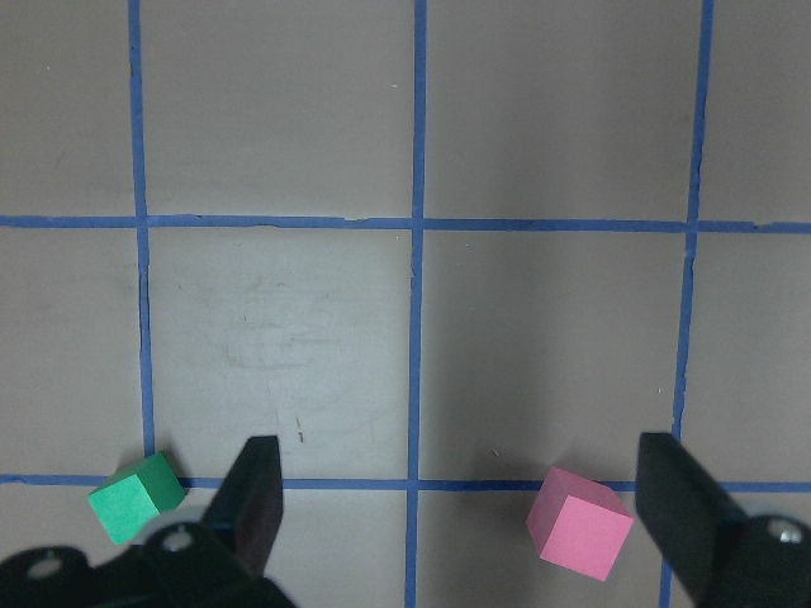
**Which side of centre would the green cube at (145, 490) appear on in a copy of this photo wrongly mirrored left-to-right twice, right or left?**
Left.

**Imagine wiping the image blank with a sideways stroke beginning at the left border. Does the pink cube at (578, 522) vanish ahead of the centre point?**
No.

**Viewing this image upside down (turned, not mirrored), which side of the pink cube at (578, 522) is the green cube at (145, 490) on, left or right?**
Right.

